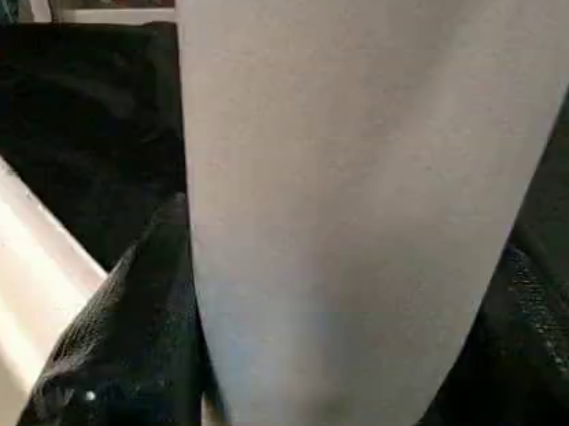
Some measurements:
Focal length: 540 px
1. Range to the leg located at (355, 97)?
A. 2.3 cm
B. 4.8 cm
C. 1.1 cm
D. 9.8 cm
B
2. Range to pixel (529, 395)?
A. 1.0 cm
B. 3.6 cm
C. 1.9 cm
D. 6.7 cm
D
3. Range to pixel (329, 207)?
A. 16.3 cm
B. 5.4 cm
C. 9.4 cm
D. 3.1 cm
B
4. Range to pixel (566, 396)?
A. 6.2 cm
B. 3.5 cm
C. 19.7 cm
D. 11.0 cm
A
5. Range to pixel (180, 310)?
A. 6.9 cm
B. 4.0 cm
A
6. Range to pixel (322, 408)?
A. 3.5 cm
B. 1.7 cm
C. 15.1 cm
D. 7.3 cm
D
